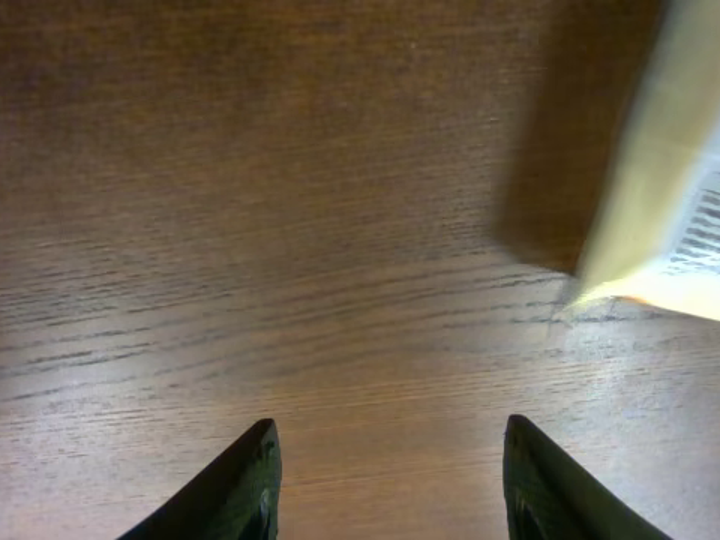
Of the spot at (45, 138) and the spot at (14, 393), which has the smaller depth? The spot at (45, 138)
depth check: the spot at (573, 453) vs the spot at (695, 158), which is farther The spot at (573, 453)
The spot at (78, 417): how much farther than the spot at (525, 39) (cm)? 6.2 centimeters
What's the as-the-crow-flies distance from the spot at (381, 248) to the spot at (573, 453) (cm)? 13.5 centimeters
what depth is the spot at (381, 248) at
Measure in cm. 15.3 centimeters
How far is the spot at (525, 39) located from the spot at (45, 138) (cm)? 13.0 centimeters
